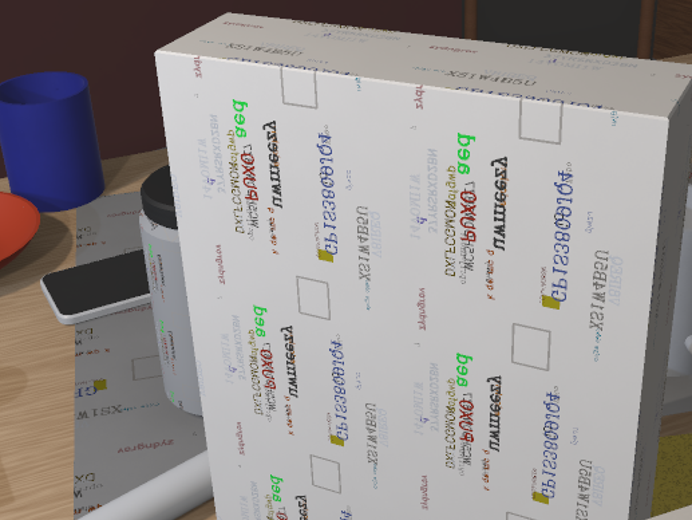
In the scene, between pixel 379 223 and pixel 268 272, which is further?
pixel 268 272

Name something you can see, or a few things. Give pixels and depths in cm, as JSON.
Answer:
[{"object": "mug", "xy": [48, 140], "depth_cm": 92.4}, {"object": "box", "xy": [422, 296], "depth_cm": 42.5}]

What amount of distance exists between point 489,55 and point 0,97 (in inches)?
25.68

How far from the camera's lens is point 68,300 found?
0.808 m

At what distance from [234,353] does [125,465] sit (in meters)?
0.205

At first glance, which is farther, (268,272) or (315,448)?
(315,448)

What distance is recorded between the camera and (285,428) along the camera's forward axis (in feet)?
1.620

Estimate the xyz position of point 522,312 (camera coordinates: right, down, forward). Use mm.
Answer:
(65, 19, 407)

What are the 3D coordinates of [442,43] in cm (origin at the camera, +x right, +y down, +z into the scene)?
(3.7, -8.3, 42.1)

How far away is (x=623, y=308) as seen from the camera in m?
0.387

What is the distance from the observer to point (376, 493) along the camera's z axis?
48.7cm

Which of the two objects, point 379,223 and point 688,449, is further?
point 688,449

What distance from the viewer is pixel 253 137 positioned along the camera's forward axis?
0.426 metres

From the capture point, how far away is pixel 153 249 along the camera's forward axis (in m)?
0.640

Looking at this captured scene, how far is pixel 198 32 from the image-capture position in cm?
44.6

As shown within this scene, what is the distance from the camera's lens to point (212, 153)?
44.0cm

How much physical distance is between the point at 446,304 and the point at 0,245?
57.1cm

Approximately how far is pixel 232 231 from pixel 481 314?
0.359ft
